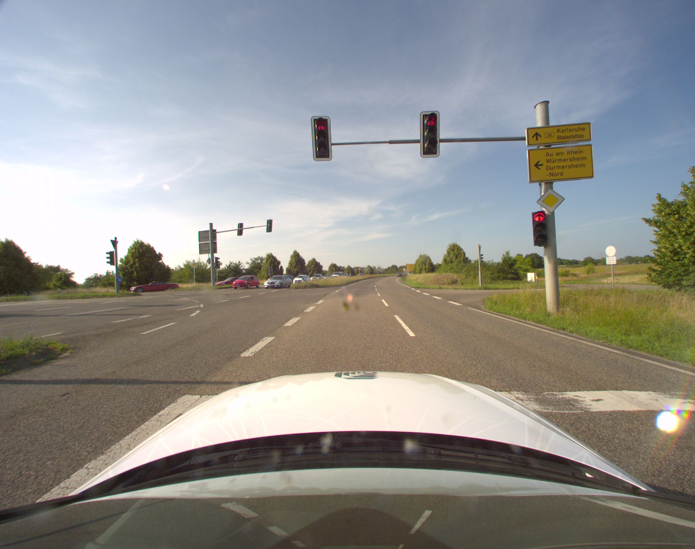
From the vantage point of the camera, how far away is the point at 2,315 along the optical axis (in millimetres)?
10992

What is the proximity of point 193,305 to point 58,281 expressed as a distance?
69.0m

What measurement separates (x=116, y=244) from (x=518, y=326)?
1097 inches

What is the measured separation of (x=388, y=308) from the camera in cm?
1133

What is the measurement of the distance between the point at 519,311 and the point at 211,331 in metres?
10.1

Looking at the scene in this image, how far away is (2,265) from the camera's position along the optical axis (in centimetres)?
3342

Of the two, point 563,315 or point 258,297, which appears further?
point 258,297

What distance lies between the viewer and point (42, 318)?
987cm

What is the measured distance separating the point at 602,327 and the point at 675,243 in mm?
8980

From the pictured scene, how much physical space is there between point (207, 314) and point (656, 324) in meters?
13.0

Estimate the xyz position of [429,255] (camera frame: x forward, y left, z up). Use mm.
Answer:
(60902, -18162, 3930)

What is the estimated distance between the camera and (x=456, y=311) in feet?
33.9

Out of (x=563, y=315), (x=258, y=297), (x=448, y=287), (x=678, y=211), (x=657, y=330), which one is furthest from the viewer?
(x=448, y=287)

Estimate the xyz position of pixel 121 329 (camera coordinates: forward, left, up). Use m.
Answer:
(7.56, 6.70, -1.62)

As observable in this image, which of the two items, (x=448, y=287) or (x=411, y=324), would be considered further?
(x=448, y=287)

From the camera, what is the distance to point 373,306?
1207 cm

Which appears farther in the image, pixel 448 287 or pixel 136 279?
pixel 136 279

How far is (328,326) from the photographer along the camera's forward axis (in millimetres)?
7636

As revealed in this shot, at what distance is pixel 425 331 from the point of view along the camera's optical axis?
6807 millimetres

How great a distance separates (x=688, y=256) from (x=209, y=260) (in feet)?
117

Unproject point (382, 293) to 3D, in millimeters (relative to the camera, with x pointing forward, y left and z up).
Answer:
(20243, -2363, -1562)

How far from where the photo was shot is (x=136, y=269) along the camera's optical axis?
37.0 metres

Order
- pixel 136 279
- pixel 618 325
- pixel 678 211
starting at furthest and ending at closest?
pixel 136 279, pixel 678 211, pixel 618 325
